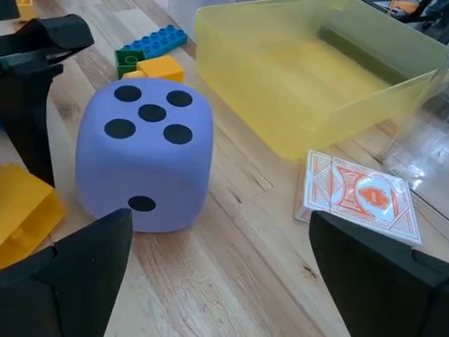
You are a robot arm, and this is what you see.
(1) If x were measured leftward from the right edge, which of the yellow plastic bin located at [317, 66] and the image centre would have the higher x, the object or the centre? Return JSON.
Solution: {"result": "the centre"}
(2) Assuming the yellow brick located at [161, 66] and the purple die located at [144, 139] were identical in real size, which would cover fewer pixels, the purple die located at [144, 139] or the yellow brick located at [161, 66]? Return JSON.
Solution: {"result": "the yellow brick"}
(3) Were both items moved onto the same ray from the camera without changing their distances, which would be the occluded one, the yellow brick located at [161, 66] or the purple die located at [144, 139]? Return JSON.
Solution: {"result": "the yellow brick"}
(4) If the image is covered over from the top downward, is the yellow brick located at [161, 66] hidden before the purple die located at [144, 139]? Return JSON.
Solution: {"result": "yes"}
